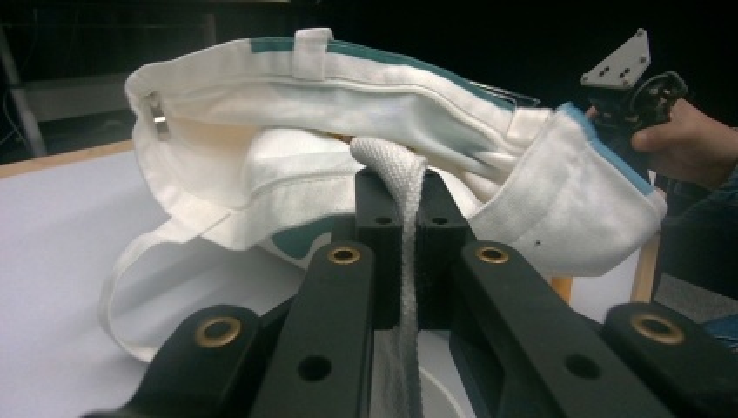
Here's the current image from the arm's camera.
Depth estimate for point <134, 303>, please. About 248 mm from the camera.
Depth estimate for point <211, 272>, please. About 283 mm from the camera.
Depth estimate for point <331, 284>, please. About 69 mm from the camera.
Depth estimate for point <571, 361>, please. About 53 mm from the camera.
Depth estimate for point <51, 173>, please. About 370 mm from the camera.
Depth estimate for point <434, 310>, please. About 91 mm from the camera.
